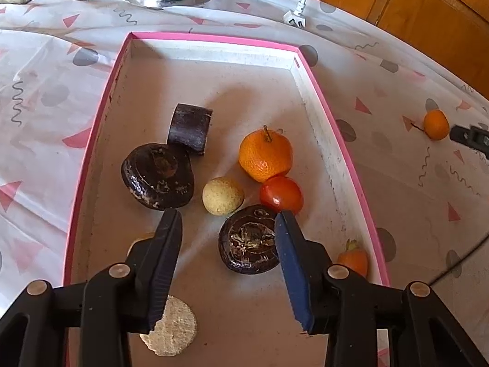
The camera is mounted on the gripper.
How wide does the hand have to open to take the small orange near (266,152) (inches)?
about 1.5 in

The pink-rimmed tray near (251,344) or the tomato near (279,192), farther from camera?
the tomato

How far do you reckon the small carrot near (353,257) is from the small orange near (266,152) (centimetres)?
about 9.1 cm

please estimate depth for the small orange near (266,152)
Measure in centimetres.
about 18.7 cm

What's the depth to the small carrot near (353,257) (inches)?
about 6.2 in

